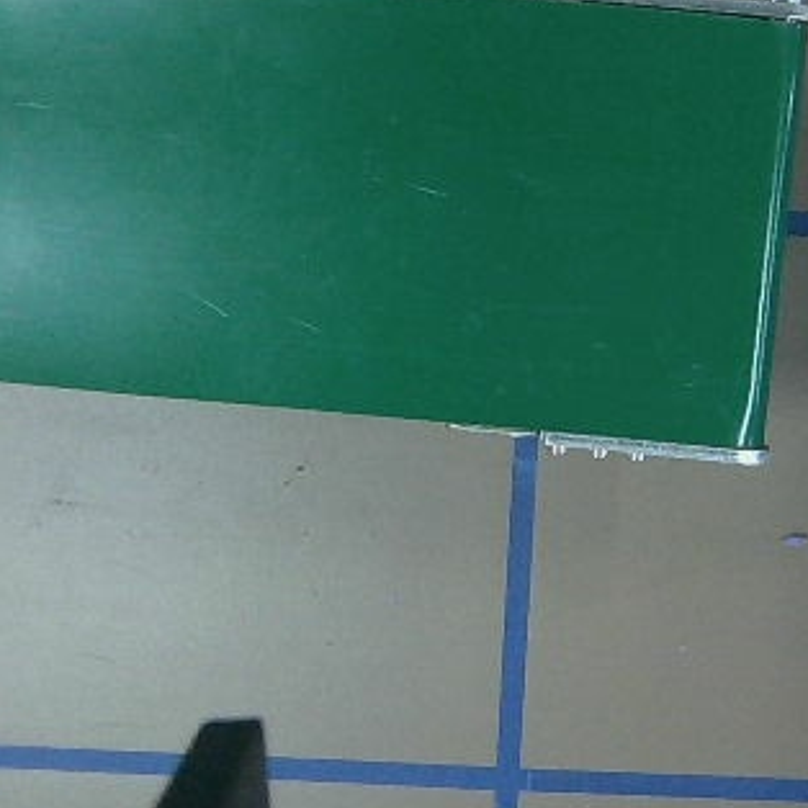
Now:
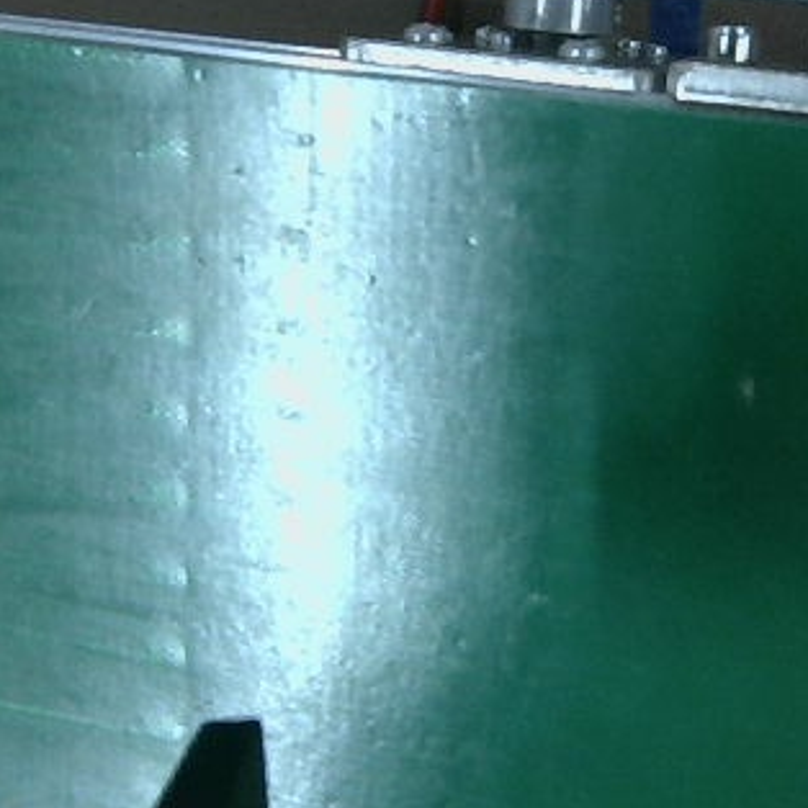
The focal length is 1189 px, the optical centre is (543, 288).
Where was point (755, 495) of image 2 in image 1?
[621, 169]
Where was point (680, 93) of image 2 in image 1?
out of view
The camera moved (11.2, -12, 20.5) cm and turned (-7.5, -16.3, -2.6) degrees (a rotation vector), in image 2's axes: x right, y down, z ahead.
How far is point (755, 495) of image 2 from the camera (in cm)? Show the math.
Same point in image 1: (621, 169)
Lens distortion: small
With the camera's turn undone = (621, 169) rotated by (7.5, 16.3, 2.6) degrees = (993, 7)
Parallax in y = 7 − 495 = -488 px
Pixels from centre = 7 − 288 = -281 px
Depth = (focal length × move down − pixels from centre × move ahead) ÷ parallax = (1189 × (-12) − (-281) × 20.5) ÷ (-488) = (-14268 − (-5760.5)) ÷ (-488) = -8507.5 ÷ (-488) = 17.4 cm
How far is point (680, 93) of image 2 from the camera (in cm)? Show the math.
Same point in image 1: out of view, so can't triangulate
Estimated depth ≈ 16.2 cm
